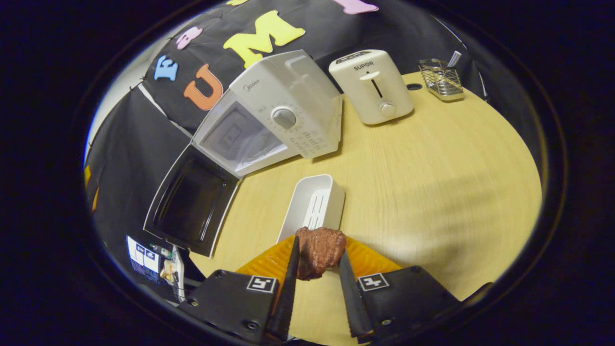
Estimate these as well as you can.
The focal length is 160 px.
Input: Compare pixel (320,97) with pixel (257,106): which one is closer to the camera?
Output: Pixel (257,106).
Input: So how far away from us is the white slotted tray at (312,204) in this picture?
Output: About 25.2 centimetres.
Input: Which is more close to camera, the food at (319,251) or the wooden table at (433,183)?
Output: The food.
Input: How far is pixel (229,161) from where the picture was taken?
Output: About 48.9 centimetres.
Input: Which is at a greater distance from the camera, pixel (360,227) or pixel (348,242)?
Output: Pixel (360,227).
